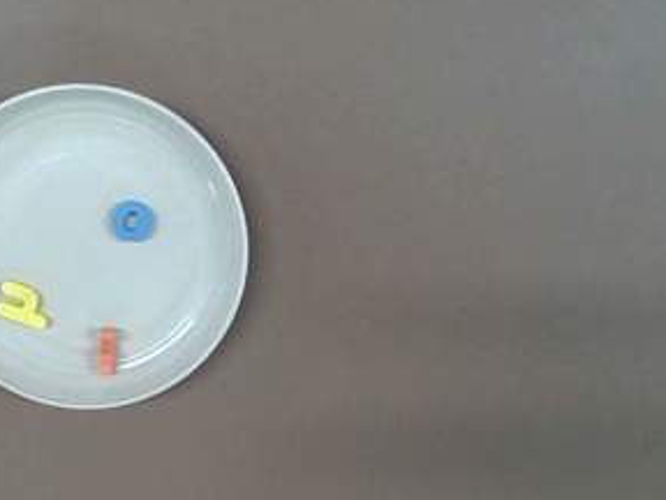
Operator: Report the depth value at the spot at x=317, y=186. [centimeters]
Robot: 56.7 cm
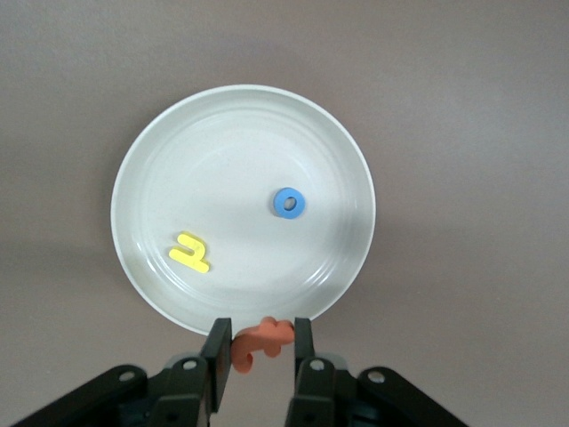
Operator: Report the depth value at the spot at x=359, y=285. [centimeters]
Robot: 31.9 cm
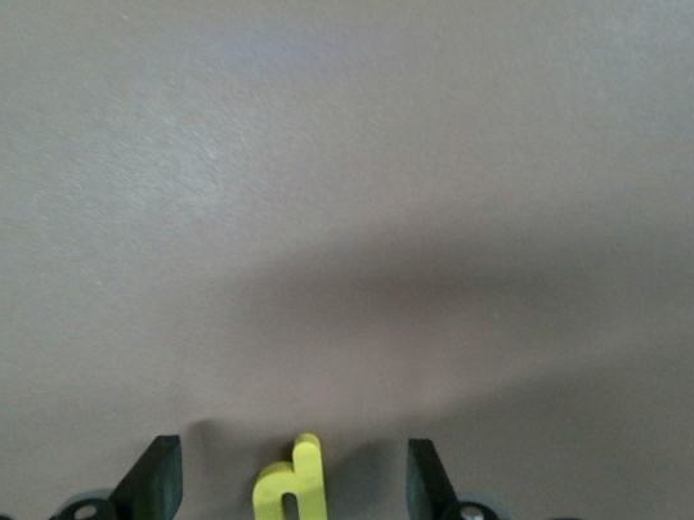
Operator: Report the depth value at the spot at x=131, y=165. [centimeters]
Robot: 15.7 cm
